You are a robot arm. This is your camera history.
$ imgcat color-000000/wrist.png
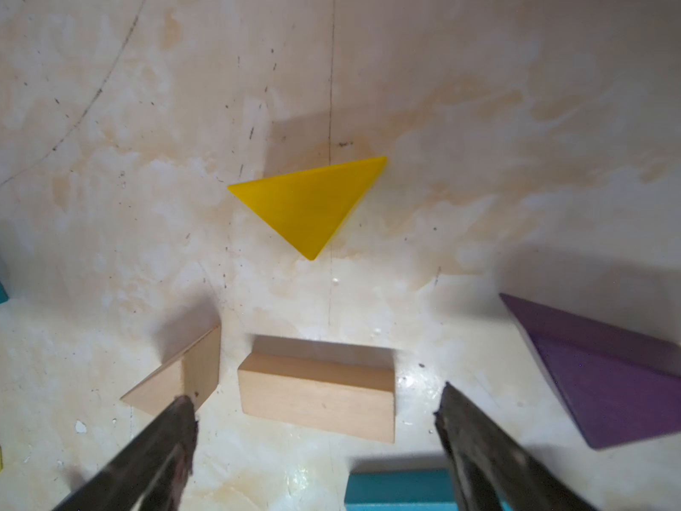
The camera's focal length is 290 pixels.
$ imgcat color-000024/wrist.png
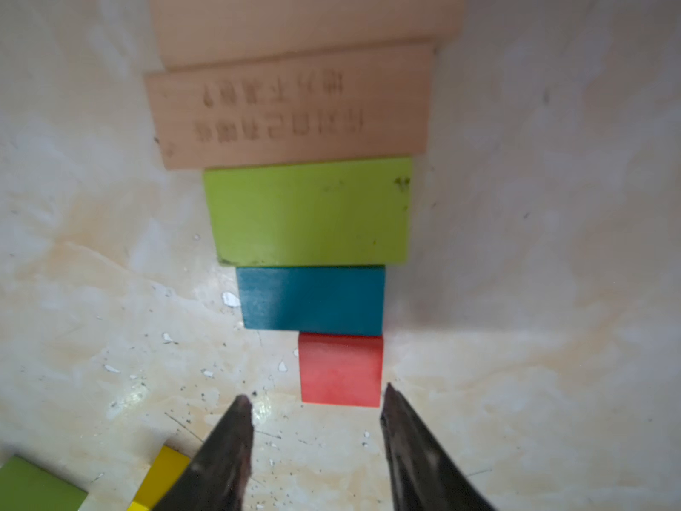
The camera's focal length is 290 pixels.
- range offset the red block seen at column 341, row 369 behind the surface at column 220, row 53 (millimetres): 37
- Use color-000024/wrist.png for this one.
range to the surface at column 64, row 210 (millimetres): 103
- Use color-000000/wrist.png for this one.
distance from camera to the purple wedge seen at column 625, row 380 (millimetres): 90
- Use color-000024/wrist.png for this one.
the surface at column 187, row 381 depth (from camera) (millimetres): 133
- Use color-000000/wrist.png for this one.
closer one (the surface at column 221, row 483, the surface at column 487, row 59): surface at column 487, row 59
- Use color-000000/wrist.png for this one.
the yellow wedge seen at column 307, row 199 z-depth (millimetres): 96
